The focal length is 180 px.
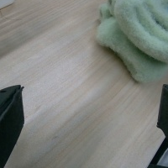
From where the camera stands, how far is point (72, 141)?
0.399 feet

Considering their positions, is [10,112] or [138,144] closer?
[10,112]

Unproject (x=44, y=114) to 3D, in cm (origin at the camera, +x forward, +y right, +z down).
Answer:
(12.5, -2.7, 2.1)

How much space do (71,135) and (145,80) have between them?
0.263 ft

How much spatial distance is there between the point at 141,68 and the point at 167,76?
4.1 centimetres

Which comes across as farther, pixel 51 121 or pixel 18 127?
pixel 51 121

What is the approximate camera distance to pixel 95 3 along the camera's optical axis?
0.200 meters

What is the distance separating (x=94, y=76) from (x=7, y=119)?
0.091 m

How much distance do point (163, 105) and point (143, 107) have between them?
0.215 ft

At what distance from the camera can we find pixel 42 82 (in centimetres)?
13.6

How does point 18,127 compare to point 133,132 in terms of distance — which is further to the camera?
point 133,132

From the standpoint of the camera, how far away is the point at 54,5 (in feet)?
0.590

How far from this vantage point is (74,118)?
0.130 meters

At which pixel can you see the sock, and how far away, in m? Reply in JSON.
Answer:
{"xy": [146, 27], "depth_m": 0.134}

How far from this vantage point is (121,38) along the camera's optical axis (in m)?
0.152

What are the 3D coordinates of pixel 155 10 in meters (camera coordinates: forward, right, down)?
(0.134, 0.052, -0.054)

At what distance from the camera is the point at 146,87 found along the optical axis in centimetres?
16.2

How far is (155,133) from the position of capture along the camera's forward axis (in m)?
0.142
